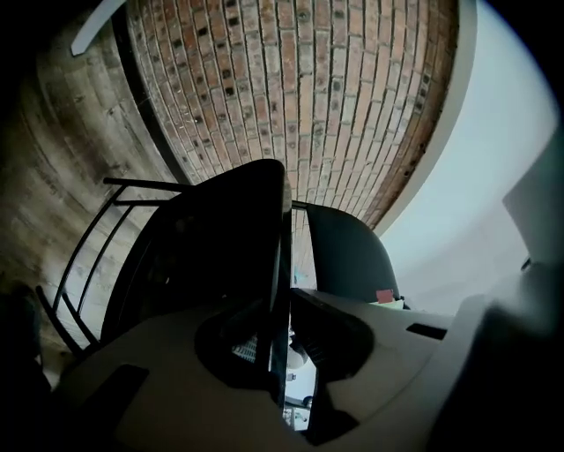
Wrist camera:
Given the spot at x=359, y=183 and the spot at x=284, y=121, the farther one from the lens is the spot at x=359, y=183.
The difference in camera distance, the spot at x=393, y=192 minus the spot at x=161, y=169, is 144 millimeters.
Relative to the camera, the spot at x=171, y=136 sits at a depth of 476 millimeters.
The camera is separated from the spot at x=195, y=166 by 629 millimeters.
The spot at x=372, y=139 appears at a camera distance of 472 millimeters.
